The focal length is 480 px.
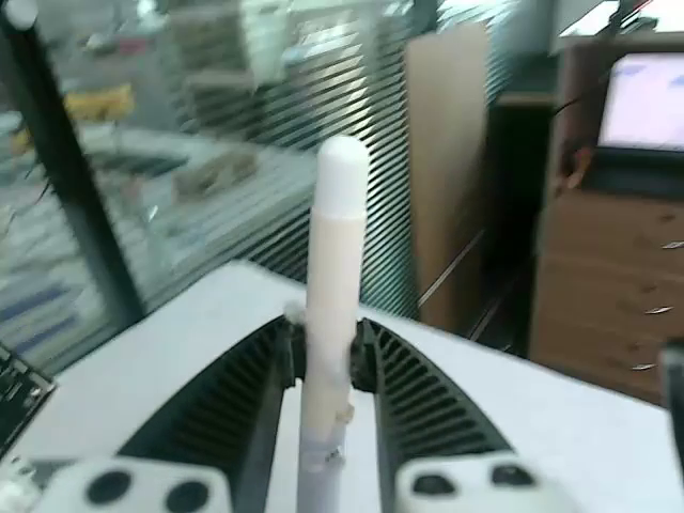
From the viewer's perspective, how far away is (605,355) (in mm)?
1335

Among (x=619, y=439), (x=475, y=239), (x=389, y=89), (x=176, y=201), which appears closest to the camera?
(x=619, y=439)

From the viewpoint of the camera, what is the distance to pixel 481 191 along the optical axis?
1.521m

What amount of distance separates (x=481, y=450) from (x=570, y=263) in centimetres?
129.4

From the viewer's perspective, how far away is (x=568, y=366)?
142.4cm

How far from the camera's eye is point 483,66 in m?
1.362

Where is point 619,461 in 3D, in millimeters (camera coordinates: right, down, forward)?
(250, 191, 451)

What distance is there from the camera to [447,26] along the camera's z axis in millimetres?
1210

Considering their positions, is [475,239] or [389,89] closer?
[389,89]

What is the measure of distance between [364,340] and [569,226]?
1220mm

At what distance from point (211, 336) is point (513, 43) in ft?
4.256

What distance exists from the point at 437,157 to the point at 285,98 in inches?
19.85

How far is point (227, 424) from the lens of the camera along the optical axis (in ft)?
0.295

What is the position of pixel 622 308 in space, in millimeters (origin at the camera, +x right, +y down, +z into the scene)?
(698, 133, 1249)

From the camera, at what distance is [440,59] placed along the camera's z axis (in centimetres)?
118.9

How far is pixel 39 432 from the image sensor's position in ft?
1.876

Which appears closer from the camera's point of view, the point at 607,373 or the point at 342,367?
the point at 342,367

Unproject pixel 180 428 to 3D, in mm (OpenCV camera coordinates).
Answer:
(-31, 31, 87)

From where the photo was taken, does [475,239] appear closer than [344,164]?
No

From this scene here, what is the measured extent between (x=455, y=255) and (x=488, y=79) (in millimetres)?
523

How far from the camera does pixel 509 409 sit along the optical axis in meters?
0.513

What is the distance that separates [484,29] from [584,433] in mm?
1167

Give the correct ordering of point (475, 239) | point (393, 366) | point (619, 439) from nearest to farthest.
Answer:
point (393, 366)
point (619, 439)
point (475, 239)
